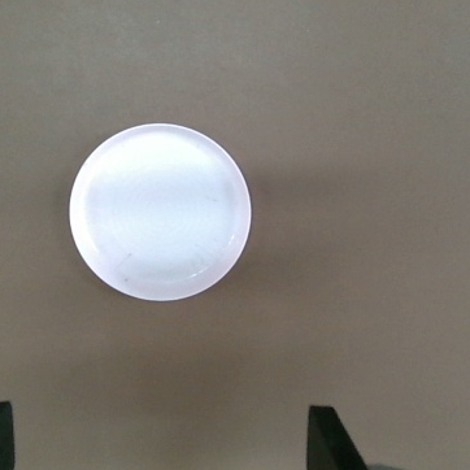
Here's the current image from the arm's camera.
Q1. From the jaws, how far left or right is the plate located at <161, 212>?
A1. 2.4cm left.

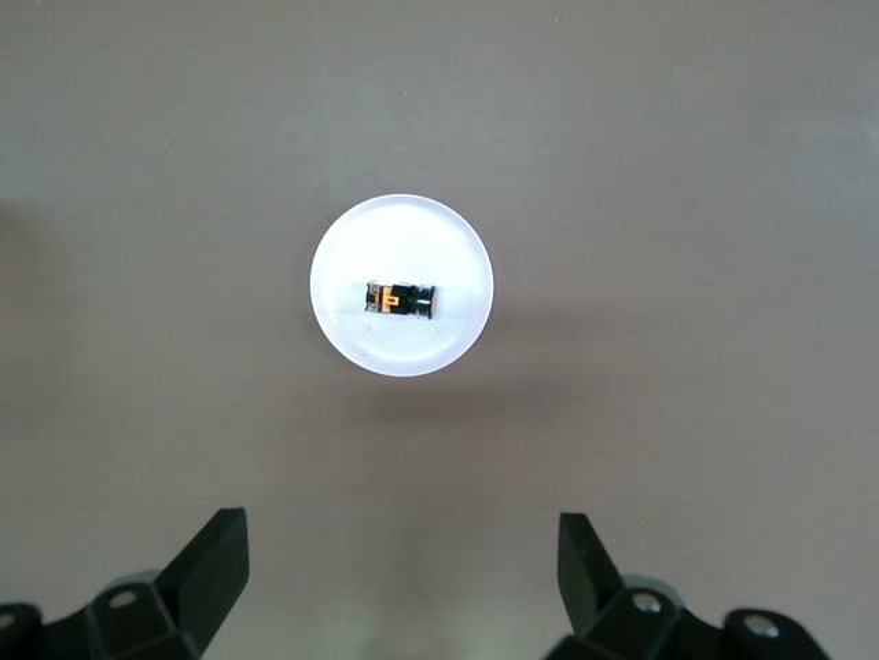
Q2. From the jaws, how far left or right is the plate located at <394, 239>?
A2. 3.5cm left.

